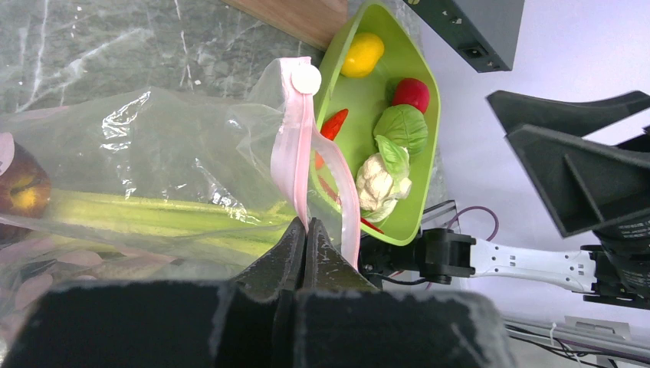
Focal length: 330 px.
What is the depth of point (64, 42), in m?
0.315
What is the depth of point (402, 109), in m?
0.571
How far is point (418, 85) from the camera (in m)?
0.618
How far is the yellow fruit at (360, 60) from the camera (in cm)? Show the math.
Actual size ≈ 7.9 cm
Edges: (354, 77), (373, 33)
Apparent size = √((373 - 354)² + (77 - 33)²) = 48 px
Distance = focal length · actual size / apparent size = 330 · 7.9 / 48 = 54.3 cm
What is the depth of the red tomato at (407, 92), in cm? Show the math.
Actual size ≈ 6.6 cm
Edges: (395, 90), (429, 98)
Apparent size = √((429 - 395)² + (98 - 90)²) = 35 px
Distance = focal length · actual size / apparent size = 330 · 6.6 / 35 = 62.2 cm
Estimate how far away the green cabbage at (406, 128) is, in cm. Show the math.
Actual size ≈ 8.7 cm
Edges: (382, 115), (426, 139)
Apparent size = √((426 - 382)² + (139 - 115)²) = 50 px
Distance = focal length · actual size / apparent size = 330 · 8.7 / 50 = 57.4 cm
